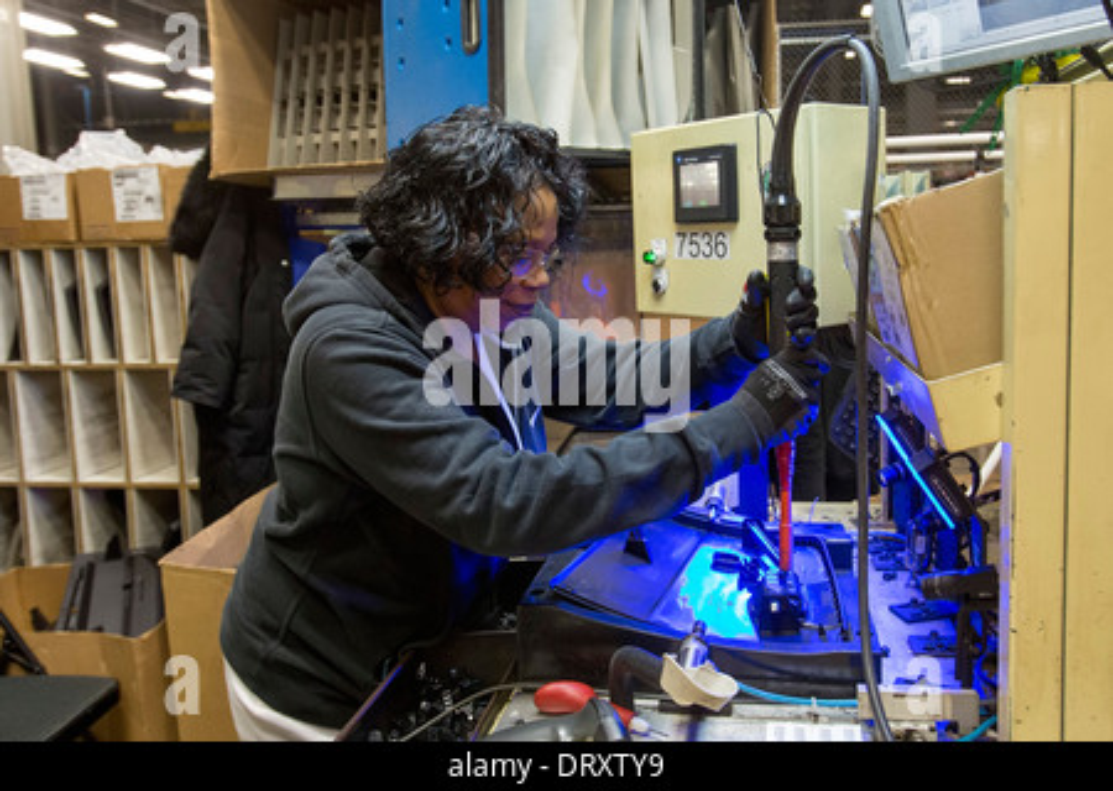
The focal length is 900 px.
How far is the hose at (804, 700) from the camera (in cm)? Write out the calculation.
Edge pixels: (739, 691), (856, 707)
Real size parallel to the image plane ≈ 12.5 cm
Size in pixels = √((856 - 739)² + (707 - 691)²) = 118 px
Distance from the camera = focal length × real size / size in pixels = 900 × 12.5 / 118 = 95.3 cm
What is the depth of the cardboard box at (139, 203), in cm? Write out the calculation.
Edge pixels: (72, 175), (189, 174)
Real size parallel to the image plane ≈ 35.5 cm
Size in pixels = √((189 - 72)² + (175 - 174)²) = 117 px
Distance from the camera = focal length × real size / size in pixels = 900 × 35.5 / 117 = 273.1 cm
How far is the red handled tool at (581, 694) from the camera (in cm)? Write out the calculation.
Edge pixels: (533, 700), (651, 726)
Real size parallel to the image plane ≈ 12.5 cm
Size in pixels = √((651 - 533)² + (726 - 700)²) = 121 px
Distance from the camera = focal length × real size / size in pixels = 900 × 12.5 / 121 = 93.0 cm
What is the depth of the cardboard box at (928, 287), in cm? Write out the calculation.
Edge pixels: (934, 188), (934, 380)
Real size parallel to the image plane ≈ 17.5 cm
Size in pixels = 380 - 188 = 192 px
Distance from the camera = focal length × real size / size in pixels = 900 × 17.5 / 192 = 82.0 cm
